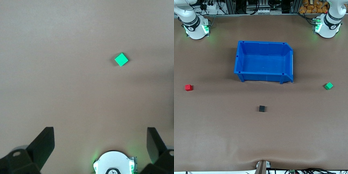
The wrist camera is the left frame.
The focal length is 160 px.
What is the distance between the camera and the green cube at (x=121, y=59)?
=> 55 centimeters
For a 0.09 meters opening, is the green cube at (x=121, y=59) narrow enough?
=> yep
